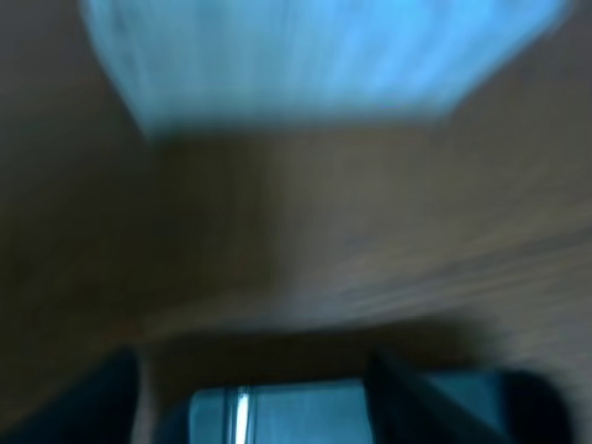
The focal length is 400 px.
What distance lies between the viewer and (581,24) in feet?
0.81

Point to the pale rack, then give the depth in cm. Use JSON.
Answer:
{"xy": [320, 56], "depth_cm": 20.2}

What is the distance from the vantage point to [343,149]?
221 mm

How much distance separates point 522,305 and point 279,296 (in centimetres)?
13.0

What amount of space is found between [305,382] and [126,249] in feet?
0.38

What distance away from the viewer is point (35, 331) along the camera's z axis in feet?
0.61

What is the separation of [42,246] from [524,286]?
0.838 feet

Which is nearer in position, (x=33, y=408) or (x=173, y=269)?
(x=33, y=408)

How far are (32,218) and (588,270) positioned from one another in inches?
11.74

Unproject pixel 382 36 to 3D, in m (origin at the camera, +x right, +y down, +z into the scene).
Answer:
(0.040, -0.087, 0.192)

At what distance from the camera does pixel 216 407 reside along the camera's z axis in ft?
0.64

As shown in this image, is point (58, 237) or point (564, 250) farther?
point (564, 250)

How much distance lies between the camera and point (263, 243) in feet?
0.69

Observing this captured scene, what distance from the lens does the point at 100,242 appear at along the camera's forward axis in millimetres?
197

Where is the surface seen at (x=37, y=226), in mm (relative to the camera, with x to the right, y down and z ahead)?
(-134, 2, 193)

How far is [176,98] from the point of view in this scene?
0.21 metres

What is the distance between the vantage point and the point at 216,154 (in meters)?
0.21
